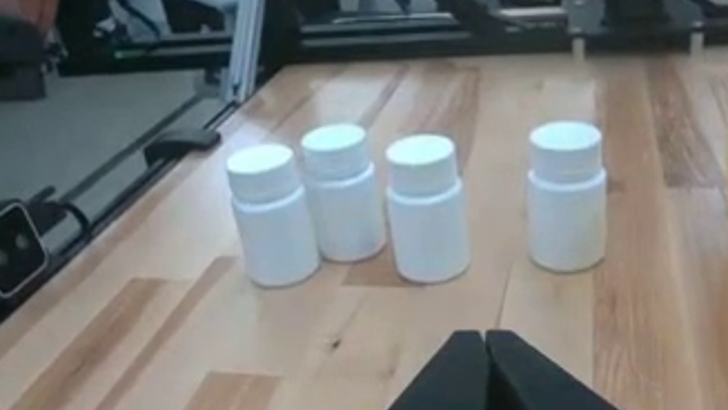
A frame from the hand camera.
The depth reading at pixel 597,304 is 34.6 cm.
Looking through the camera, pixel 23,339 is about 39.4 cm away.
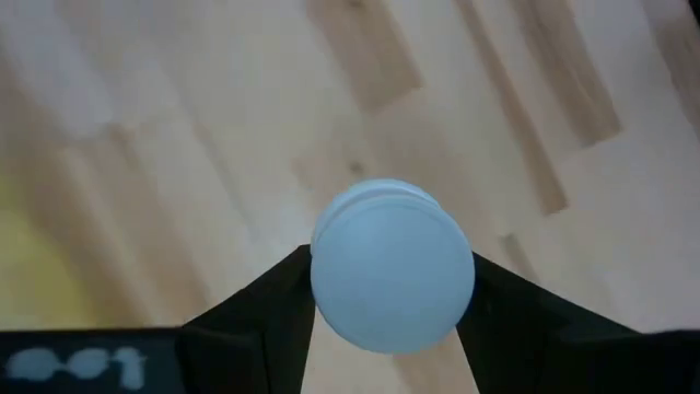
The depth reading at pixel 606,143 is 19.6 cm.
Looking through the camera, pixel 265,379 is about 6.2 cm away.
